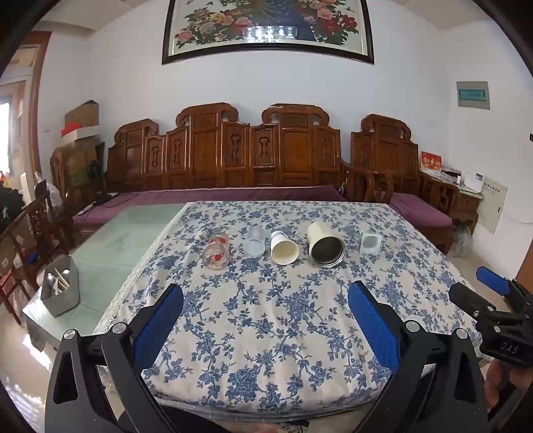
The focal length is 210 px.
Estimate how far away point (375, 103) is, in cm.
134.2
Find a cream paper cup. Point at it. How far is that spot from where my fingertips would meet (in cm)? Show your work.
Where the fingertips would meet: at (265, 279), depth ≈ 13.1 cm
Cream paper cup: at (283, 250), depth ≈ 51.8 cm
Forward = object depth − fingertip depth = 51.8 − 13.1 = 38.7 cm
Right of the fingertips ≈ 4.6 cm
Down from the fingertips ≈ 2.6 cm
Straight-line distance = √(forward² + right² + down²) = √(38.7² + 4.6² + 2.6²) = 39.1 cm
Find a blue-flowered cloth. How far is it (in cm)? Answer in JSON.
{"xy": [267, 340], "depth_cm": 32.5}
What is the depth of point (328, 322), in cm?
35.5
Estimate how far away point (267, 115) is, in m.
1.420
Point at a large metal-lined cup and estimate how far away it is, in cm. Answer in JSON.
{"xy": [326, 247], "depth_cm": 51.8}
